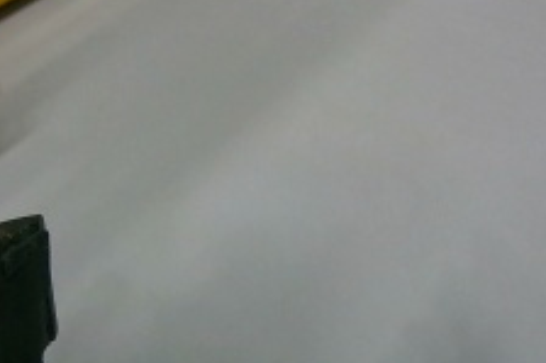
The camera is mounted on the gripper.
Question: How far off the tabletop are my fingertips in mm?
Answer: 42 mm

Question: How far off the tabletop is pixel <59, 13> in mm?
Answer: 0 mm

